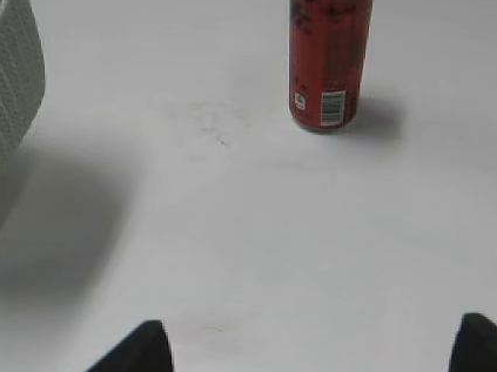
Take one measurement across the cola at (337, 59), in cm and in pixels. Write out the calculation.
Actual size ≈ 5.3 cm
Opposite edges: (289, 59), (364, 59)
Apparent size = 364 - 289 = 75 px
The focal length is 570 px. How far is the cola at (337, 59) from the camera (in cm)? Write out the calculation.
Depth = focal length · actual size / apparent size = 570 · 5.3 / 75 = 40.3 cm
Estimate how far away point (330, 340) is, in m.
0.350
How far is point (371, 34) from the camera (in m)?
0.522
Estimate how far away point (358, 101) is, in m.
0.473
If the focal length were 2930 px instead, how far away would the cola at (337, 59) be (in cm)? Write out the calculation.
Depth = focal length · actual size / apparent size = 2930 · 5.3 / 75 = 207.1 cm
